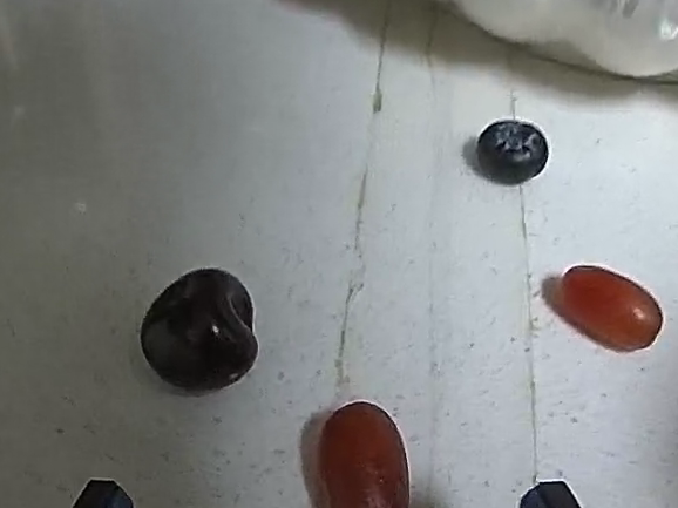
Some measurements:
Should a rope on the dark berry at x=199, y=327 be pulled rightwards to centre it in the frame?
yes
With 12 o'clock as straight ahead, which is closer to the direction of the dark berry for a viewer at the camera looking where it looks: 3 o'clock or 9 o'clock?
9 o'clock
